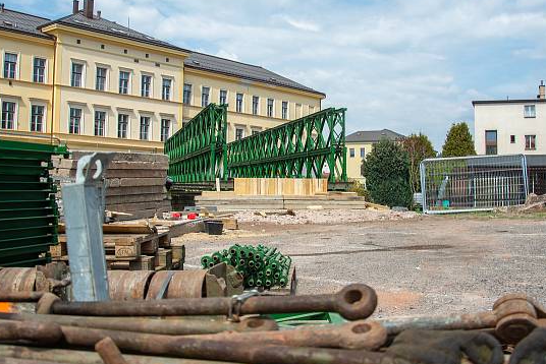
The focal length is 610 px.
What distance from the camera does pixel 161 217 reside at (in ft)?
52.2

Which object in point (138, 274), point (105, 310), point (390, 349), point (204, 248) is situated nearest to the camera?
point (390, 349)

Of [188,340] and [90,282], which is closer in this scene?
[188,340]

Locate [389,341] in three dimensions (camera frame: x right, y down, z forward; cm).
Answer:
(41, 56, 217)

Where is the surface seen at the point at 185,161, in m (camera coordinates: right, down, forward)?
(-5.01, -1.22, 35.38)

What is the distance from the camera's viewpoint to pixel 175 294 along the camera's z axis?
11.1 feet

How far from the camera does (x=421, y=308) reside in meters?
6.88

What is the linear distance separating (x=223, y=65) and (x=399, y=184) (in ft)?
97.5

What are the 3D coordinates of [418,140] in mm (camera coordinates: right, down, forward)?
(14427, -4109, 60591)

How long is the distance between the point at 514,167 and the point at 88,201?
2792cm

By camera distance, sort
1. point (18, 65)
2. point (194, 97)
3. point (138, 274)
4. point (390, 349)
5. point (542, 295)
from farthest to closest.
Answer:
1. point (194, 97)
2. point (18, 65)
3. point (542, 295)
4. point (138, 274)
5. point (390, 349)

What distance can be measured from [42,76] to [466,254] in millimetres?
41765

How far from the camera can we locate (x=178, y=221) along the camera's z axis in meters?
14.0

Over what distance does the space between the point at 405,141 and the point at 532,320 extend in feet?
197

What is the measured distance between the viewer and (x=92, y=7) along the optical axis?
5248cm

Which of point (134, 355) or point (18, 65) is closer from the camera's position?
point (134, 355)

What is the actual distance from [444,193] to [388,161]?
1377cm

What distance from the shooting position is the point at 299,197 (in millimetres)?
24925

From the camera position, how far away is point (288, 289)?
21.4 ft

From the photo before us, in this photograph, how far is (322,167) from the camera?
94.2 ft

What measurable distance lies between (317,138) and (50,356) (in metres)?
26.7

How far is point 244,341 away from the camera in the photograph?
2186 millimetres

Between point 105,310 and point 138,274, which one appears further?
point 138,274
